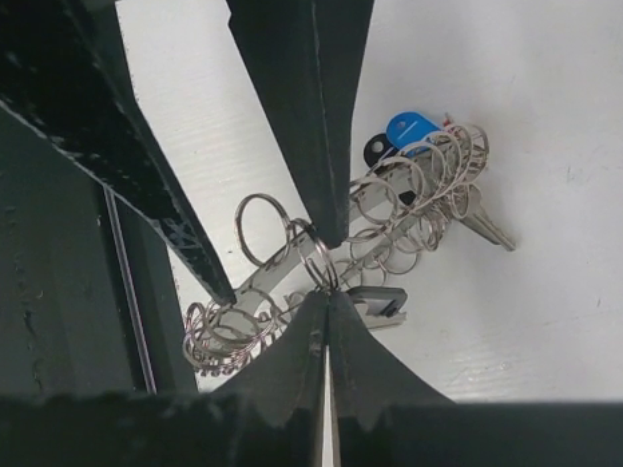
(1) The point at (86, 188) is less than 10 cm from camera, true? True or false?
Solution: false
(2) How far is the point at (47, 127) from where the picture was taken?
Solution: 8.3 cm
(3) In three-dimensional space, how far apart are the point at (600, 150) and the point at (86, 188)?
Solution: 29.1 cm
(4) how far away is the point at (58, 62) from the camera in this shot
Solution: 7.6 cm
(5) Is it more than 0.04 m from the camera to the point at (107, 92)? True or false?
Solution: true
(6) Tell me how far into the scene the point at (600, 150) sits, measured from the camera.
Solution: 26.1 cm
